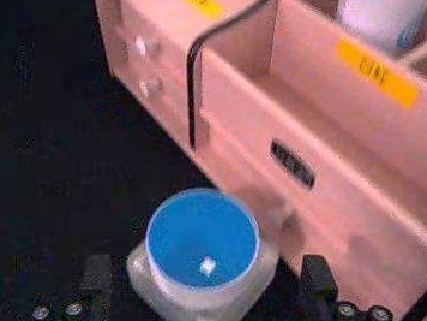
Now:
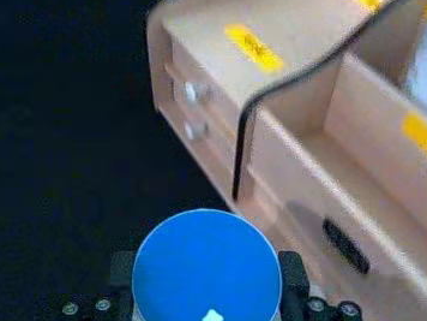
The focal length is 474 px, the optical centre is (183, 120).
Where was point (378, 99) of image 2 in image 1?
[314, 30]
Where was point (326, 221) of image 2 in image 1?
[274, 144]
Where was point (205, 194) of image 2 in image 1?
[166, 149]
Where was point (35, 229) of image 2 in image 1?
[1, 193]
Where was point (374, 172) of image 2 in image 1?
[318, 103]
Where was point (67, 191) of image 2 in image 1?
[30, 156]
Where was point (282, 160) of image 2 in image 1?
[230, 95]
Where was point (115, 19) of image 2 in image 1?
out of view
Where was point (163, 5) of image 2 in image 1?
out of view
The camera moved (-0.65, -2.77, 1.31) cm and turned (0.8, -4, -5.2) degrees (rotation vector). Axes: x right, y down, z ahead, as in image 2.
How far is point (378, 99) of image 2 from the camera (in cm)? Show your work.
Match in image 1: (314, 30)
Lens distortion: small
With the camera's turn undone = (314, 30) rotated by (-0.8, 4, 5.2) degrees = (358, 49)
Shift in y = 49 - 99 = -50 px
Pixels from centre = 49 - 120 = -71 px
Depth = (focal length * move down - pixels from centre * move ahead) / shift = (474 * (-2.77) - (-71) * 1.31) / (-50) = (-1312.98 - (-93.01)) / (-50) = -1219.97 / (-50) = 24.4 cm
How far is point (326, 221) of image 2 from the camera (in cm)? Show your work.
Match in image 1: (274, 144)
Lens distortion: small
With the camera's turn undone = (274, 144) rotated by (-0.8, 4, 5.2) degrees = (306, 161)
Shift in y = 161 - 221 = -60 px
Pixels from centre = 161 - 120 = 41 px
Depth = (focal length * move down - pixels from centre * move ahead) / shift = (474 * (-2.77) - 41 * 1.31) / (-60) = (-1312.98 - 53.71) / (-60) = -1366.69 / (-60) = 22.8 cm
